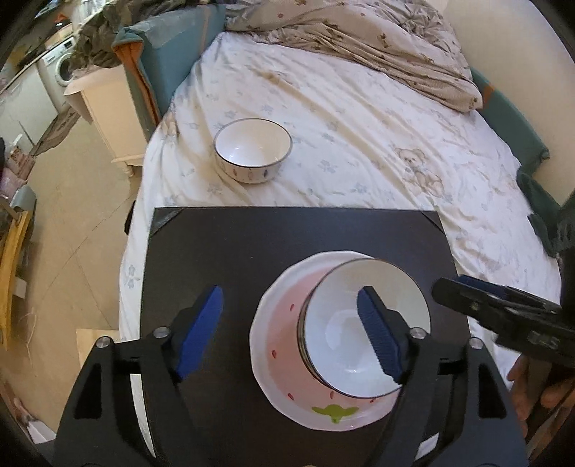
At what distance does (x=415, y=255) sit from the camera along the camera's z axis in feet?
1.012

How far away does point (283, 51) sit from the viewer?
0.656m

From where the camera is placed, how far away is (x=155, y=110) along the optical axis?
0.343 metres

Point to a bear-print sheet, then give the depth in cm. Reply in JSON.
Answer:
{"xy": [359, 126], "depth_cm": 43.3}

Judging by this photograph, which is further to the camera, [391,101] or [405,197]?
[391,101]

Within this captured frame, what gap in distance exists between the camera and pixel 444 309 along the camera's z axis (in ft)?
0.882

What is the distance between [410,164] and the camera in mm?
406

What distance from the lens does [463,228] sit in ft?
1.098

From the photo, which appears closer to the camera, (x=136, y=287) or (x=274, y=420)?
(x=274, y=420)

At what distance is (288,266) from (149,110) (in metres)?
0.408

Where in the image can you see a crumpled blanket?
(359, 40)

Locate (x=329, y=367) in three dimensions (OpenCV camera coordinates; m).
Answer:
(0.027, 0.092, 0.127)

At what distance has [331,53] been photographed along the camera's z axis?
690 mm

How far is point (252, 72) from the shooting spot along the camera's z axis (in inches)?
19.25

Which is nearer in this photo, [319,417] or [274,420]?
[319,417]

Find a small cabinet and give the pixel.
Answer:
(104, 108)

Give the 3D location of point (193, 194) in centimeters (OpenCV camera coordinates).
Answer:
(-13.8, -5.2, 29.7)

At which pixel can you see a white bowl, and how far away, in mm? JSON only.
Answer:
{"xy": [339, 335], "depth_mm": 143}

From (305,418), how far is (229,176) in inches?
12.60

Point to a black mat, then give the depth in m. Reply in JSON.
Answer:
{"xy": [223, 259], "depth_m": 0.264}

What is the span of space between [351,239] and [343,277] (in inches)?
6.03

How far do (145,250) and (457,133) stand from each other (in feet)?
2.886
